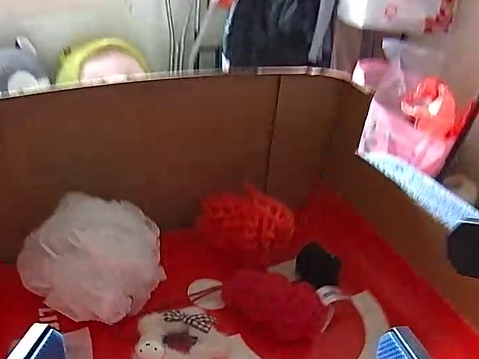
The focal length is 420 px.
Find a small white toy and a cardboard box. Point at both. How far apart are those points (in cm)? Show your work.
Small white toy: pixel (178, 344), depth ~ 25.1 cm
Cardboard box: pixel (159, 141), depth ~ 30.1 cm
Gap in the image plane ~ 13.5 cm
Depth gap = 30.1 - 25.1 = 5.0 cm
Distance = sqrt(gap in the image plane**2 + depth gap**2) = sqrt(13.5**2 + 5.0**2) = 14.4 cm
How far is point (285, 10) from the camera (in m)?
1.03
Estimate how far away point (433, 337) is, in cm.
28.1
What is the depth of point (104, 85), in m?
0.26
